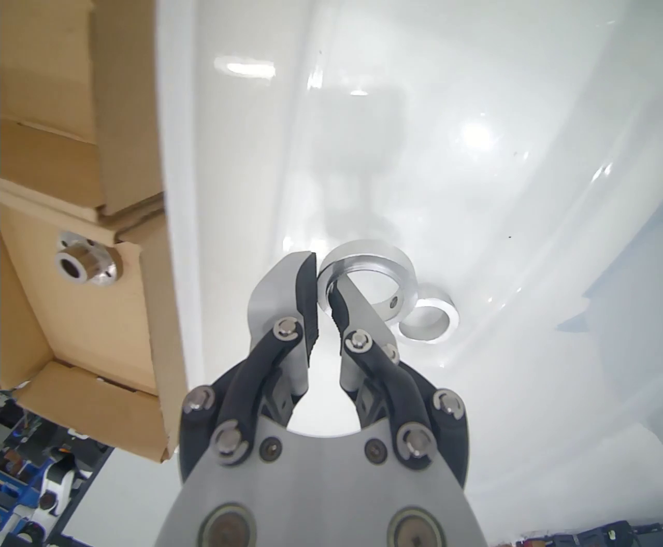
**what depth is pixel column 116, row 183 at
(in cm)**
10.5 centimeters

**I want to know how far pixel column 377, row 81 is from the camera. (in cm)**
12.1 centimeters

**If I'm looking through this camera, how far away is pixel column 431, row 45? (in cm)**
11.0 centimeters

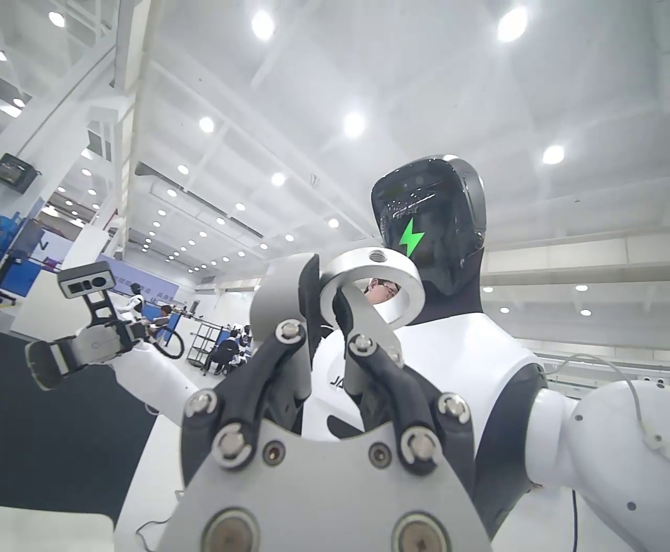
**what depth is pixel column 404, row 106 at
(in cm)**
383.3 centimeters

**I want to know how far pixel column 122, row 255 is from the camera. (in cm)**
702.6 centimeters

**If I'm looking through this camera, how far away is pixel column 126, row 98? (in cm)**
413.8 centimeters

